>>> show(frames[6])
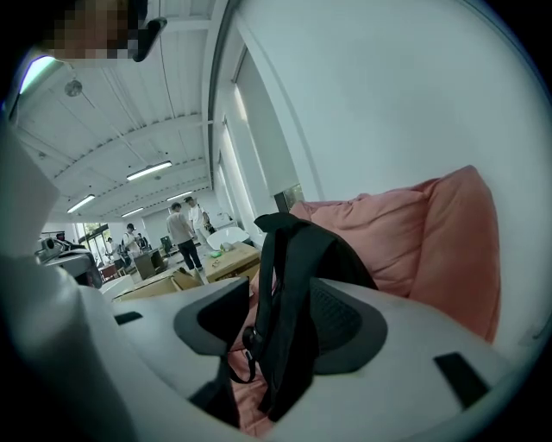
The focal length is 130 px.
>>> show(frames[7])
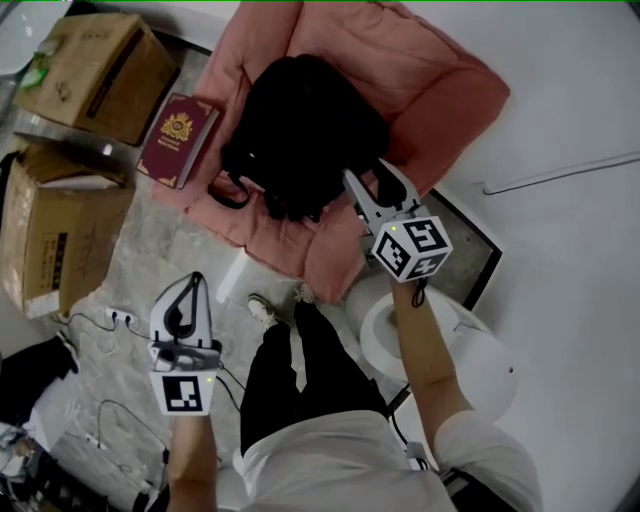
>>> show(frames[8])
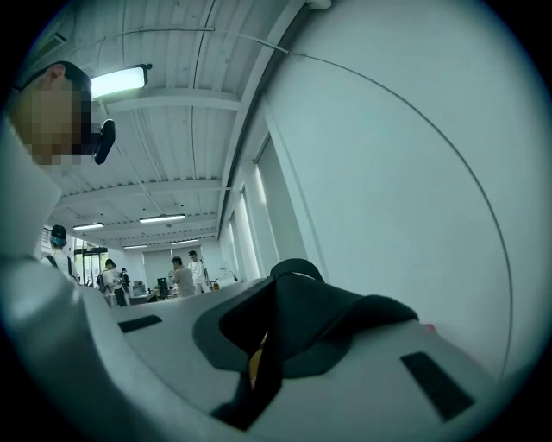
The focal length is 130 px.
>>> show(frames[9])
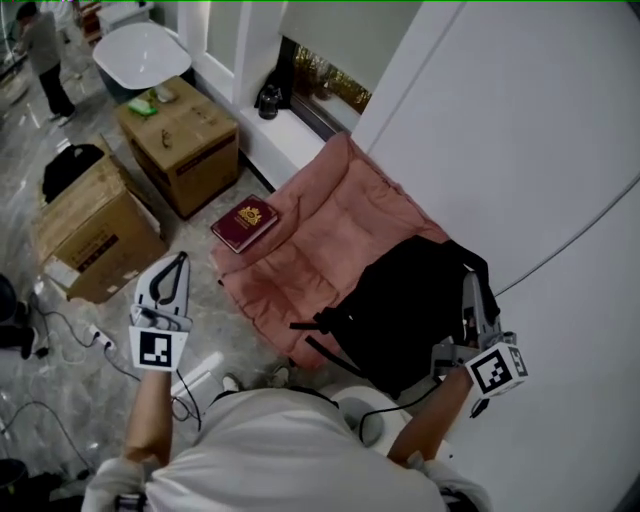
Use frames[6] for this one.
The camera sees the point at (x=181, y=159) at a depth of 3.2 meters.
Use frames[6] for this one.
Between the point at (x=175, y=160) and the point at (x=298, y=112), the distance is 4.2 meters.
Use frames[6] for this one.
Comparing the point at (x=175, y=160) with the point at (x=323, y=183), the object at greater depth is the point at (x=175, y=160).
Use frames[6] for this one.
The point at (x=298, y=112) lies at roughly 0.5 meters from the camera.
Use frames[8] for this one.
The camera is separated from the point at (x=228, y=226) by 3.9 meters.
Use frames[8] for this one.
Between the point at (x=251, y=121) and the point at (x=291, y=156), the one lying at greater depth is the point at (x=251, y=121).
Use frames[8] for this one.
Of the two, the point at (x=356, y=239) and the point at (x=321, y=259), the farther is the point at (x=321, y=259).
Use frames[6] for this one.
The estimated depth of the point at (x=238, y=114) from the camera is 1.3 meters.
